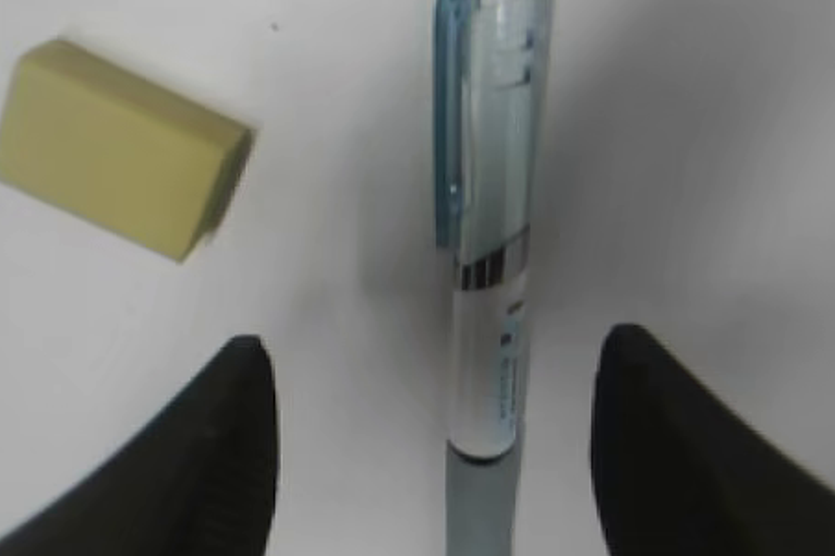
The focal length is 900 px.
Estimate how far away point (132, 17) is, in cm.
12.9
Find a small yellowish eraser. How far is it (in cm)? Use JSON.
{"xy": [95, 141], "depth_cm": 12.6}
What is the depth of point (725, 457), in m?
0.087
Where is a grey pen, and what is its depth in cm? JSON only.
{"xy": [492, 21], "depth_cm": 11.5}
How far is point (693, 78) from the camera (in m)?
0.125
